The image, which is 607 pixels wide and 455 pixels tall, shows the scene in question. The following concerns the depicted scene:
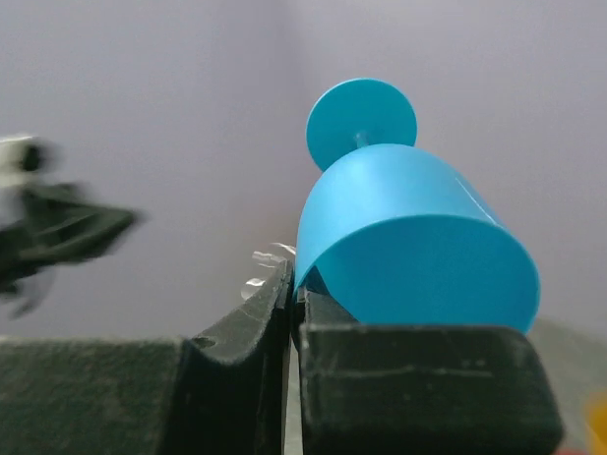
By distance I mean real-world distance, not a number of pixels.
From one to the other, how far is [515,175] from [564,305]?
0.29m

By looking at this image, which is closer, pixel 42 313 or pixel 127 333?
pixel 42 313

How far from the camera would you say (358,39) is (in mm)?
793

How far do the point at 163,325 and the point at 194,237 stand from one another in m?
0.22

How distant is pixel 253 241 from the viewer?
1009mm

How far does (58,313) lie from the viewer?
2.480 feet

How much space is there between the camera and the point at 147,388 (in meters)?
0.03

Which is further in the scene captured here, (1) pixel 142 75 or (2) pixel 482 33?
(1) pixel 142 75

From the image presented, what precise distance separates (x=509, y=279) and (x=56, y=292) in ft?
2.70

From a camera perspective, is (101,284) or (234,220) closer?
(101,284)

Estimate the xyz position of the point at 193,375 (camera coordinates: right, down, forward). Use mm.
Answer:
(-10, 13, 35)

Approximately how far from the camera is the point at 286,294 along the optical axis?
11.2 centimetres

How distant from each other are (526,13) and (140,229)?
31.13 inches

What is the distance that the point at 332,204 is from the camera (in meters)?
0.13

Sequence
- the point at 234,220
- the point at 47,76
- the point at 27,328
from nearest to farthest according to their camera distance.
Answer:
the point at 47,76 < the point at 27,328 < the point at 234,220

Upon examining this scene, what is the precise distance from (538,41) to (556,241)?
1.166 feet

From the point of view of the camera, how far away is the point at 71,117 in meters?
0.70

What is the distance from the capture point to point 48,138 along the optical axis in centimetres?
68.6

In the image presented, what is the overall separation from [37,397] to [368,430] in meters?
0.03

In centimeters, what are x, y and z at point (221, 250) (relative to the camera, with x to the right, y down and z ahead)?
(-20.0, 5.5, 95.6)

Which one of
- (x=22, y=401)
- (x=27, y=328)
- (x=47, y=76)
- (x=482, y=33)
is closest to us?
(x=22, y=401)

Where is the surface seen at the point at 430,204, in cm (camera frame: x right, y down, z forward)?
(3.7, -0.7, 11.2)

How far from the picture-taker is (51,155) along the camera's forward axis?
0.69 m
